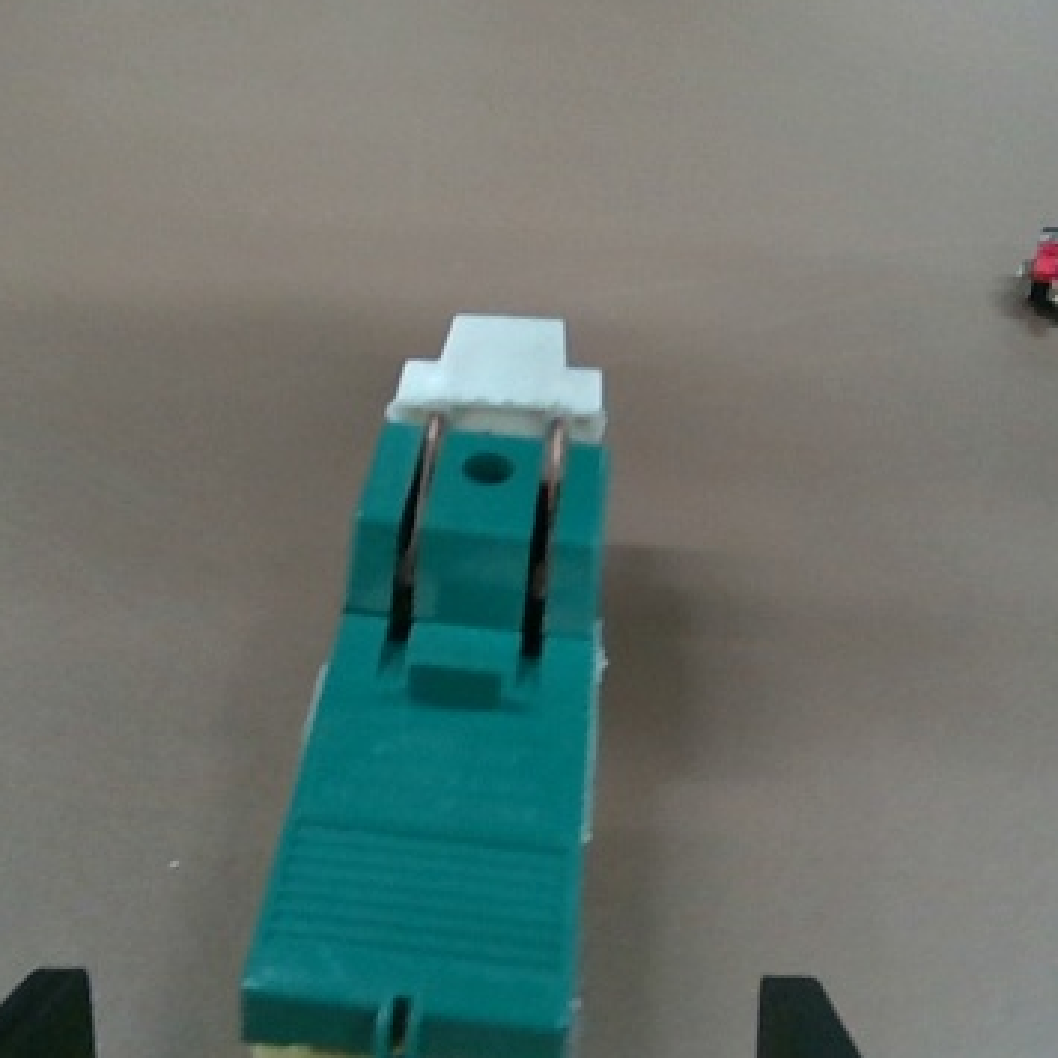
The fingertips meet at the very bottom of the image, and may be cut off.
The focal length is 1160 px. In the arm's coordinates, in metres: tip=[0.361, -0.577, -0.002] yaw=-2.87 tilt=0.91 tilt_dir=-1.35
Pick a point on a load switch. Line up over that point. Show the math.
Load switch: pixel (445, 832)
Spot straight below the gripper: (425, 1042)
Error right in the image: about 0.003 m
Error up in the image: about 0.021 m
Image right, in the arm's axes = (cos(yaw), sin(yaw)) = (cos(-2.87), sin(-2.87)) = (-0.963, -0.268)
Image up, in the arm's axes = (-sin(yaw), cos(yaw)) = (0.268, -0.963)
Move = error right * image right + error up * image up = 0.003 * (-0.963, -0.268) + 0.021 * (0.268, -0.963) = (0.003, -0.021) m
New position = tip + move = (0.361, -0.577) + (0.003, -0.021) = (0.364, -0.598) m
Length of the move = sqrt(0.003^2 + (-0.021)^2) = 0.021 m
Already lined up (within 0.02 m)? 0.021 >= 0.02, so no
